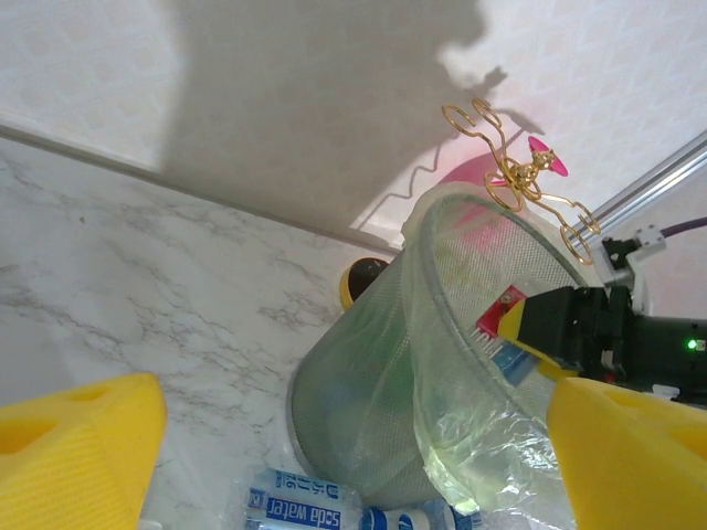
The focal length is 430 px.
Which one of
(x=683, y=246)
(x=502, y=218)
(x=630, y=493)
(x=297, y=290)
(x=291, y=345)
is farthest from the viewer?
(x=683, y=246)

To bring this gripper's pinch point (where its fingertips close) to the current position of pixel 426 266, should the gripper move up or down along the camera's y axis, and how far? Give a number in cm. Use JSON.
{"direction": "up", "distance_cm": 2.7}

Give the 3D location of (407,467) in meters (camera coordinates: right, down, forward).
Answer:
(0.048, 0.180, 0.379)

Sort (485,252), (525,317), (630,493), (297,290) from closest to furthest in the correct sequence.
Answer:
(630,493) < (525,317) < (485,252) < (297,290)

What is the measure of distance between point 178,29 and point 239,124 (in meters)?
0.130

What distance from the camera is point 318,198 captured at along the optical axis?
0.686 metres

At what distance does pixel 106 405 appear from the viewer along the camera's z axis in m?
0.076

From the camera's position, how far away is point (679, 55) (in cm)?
56.7

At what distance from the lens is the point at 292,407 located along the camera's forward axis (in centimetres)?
48.3

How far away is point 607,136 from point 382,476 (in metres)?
0.604

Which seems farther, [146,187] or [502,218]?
[146,187]

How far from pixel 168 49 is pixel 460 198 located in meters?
0.353

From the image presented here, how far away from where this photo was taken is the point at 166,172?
600 millimetres

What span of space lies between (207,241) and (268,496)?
330 millimetres

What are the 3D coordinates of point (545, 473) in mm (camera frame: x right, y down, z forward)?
(124, 135, 275)

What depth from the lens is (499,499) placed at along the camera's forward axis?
279 mm

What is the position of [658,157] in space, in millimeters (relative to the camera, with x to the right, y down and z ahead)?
(520, -179, 725)

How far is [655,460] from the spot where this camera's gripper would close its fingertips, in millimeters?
54

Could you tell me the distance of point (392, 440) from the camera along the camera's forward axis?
37.3 centimetres

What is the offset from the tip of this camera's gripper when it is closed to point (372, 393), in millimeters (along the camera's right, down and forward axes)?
(17, 84, 281)

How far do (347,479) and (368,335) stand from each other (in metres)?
0.158

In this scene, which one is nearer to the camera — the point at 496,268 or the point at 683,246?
the point at 496,268

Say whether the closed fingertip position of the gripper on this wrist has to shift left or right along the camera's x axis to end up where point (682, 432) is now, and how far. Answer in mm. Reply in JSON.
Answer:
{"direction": "right", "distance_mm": 53}

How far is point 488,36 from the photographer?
1.662 ft

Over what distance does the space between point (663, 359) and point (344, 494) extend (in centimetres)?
30.2

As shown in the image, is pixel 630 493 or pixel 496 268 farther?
pixel 496 268

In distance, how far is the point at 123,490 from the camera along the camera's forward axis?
0.267 feet
